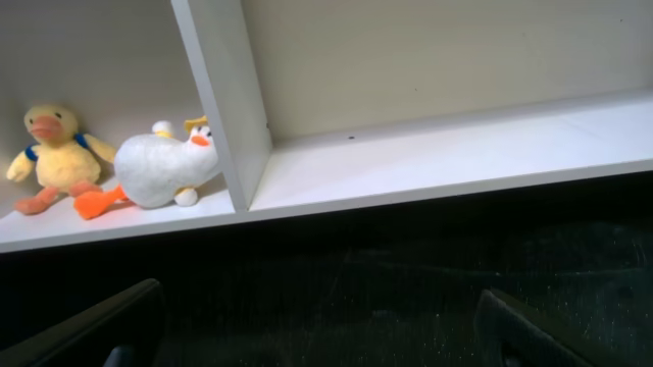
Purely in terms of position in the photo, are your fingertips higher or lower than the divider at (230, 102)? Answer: Lower
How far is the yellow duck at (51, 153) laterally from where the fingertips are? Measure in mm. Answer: Left 332 mm
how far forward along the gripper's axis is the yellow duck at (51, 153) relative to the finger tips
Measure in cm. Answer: ~28.8 cm
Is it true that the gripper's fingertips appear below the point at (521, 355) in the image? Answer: No
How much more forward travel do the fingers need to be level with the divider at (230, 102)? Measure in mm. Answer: ~232 mm
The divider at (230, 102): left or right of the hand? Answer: Left
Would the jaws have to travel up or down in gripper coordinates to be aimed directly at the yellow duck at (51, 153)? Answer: Down
